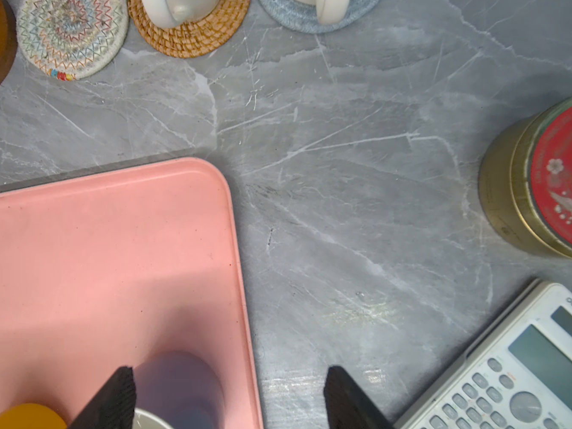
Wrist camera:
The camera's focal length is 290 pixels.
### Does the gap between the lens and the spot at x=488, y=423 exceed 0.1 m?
yes

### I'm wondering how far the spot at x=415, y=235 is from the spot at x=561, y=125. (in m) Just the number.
0.099

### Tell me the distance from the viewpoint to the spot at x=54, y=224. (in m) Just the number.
0.218

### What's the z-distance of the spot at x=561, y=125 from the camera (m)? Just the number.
0.206

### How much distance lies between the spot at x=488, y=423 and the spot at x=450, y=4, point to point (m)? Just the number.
0.283

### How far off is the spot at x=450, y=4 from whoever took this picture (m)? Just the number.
0.249

